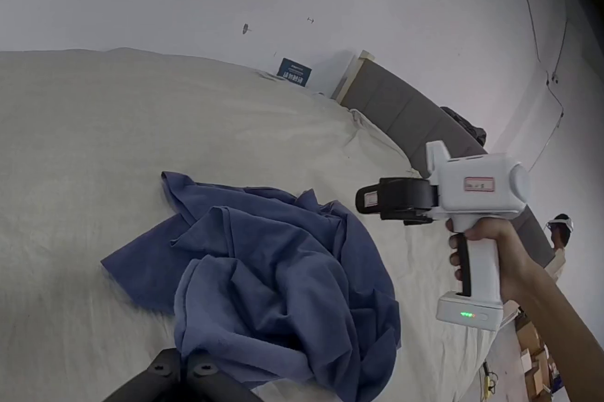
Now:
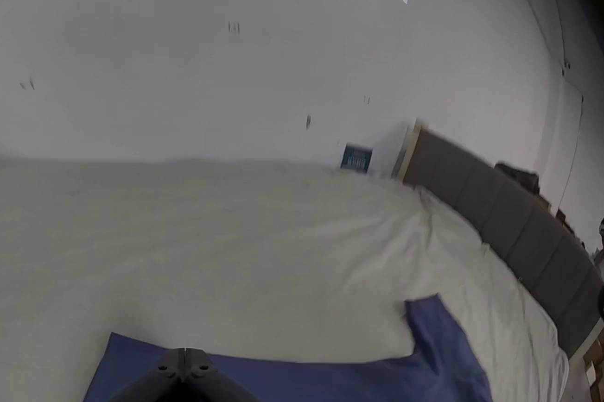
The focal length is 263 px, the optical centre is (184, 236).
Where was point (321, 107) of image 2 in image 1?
[260, 19]
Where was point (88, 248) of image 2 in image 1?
[9, 94]
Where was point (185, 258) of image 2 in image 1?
[88, 98]
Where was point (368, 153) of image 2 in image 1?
[306, 71]
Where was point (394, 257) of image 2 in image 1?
[301, 136]
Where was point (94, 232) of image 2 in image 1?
[16, 86]
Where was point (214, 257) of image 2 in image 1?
[114, 100]
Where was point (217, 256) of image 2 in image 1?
[116, 99]
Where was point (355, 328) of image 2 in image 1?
[237, 160]
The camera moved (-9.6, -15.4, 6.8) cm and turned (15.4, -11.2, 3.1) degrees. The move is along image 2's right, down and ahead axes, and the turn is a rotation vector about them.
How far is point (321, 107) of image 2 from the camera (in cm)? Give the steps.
Match in image 1: (260, 19)
Lens distortion: too large to triangulate
Estimated depth: about 82.4 cm
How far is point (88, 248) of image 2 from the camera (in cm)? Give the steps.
Match in image 1: (9, 94)
Lens distortion: too large to triangulate
Estimated depth: about 41.9 cm
